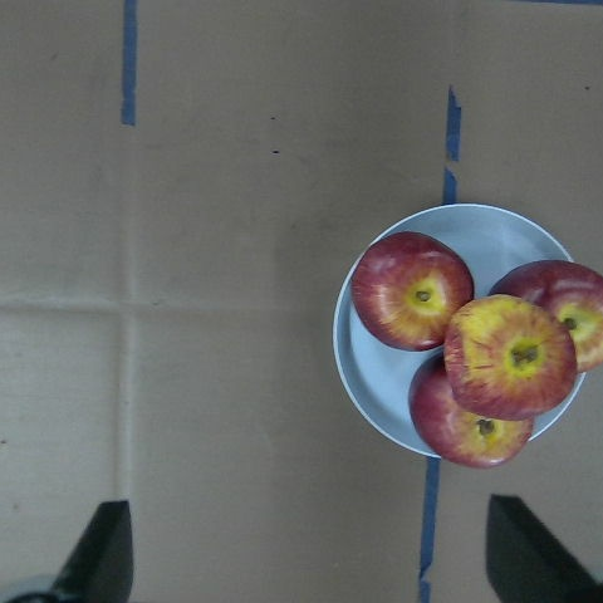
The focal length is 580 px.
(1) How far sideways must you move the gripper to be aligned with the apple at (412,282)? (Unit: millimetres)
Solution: right 80mm
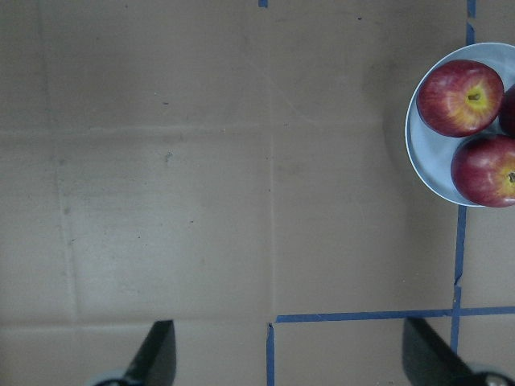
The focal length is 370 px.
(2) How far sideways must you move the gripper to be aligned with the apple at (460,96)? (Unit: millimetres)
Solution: right 186mm
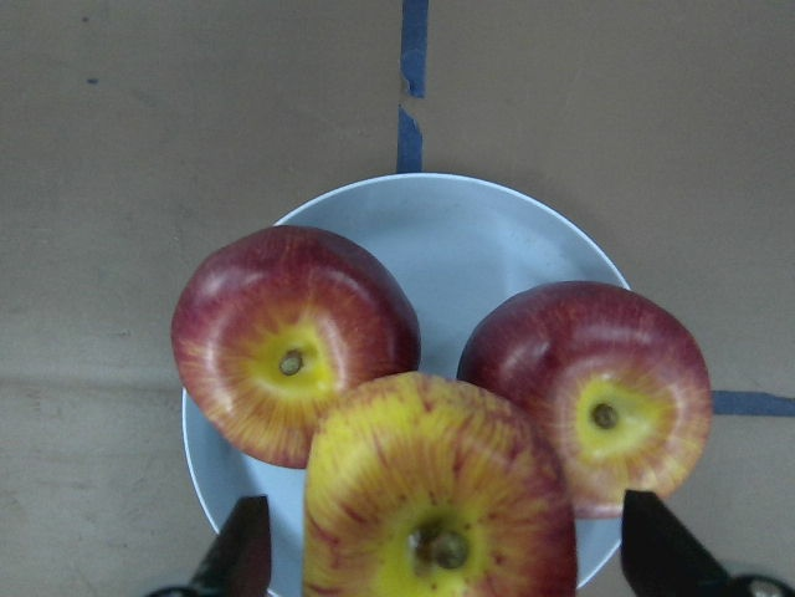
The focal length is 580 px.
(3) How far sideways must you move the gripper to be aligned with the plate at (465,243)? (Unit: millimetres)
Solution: right 13mm
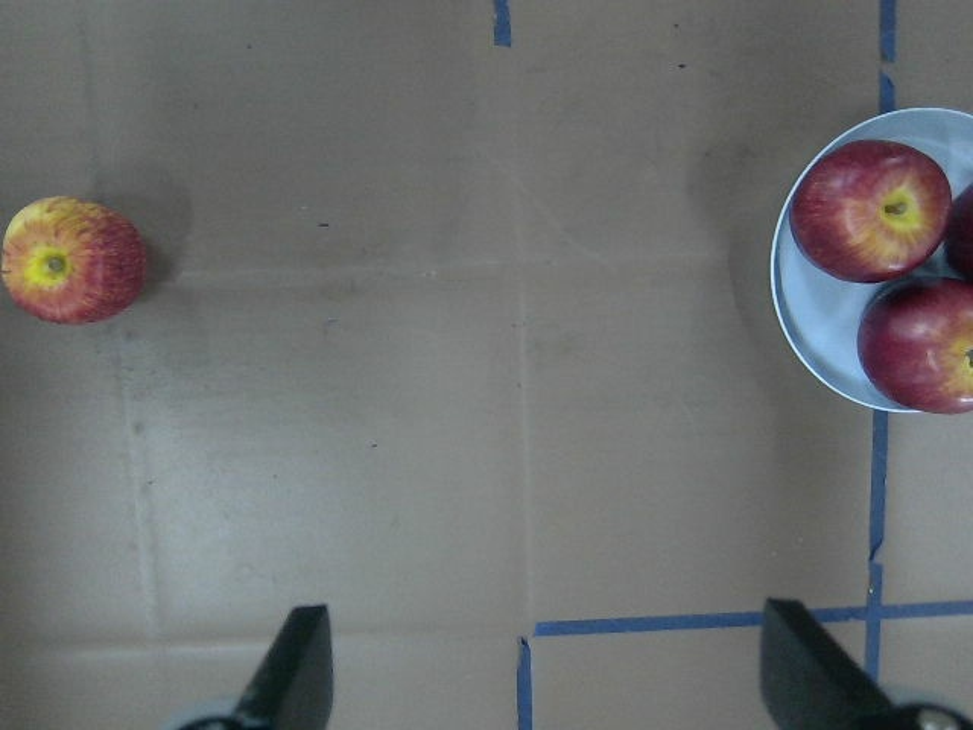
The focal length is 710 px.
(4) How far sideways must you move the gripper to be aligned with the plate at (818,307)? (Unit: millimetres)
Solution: right 195mm
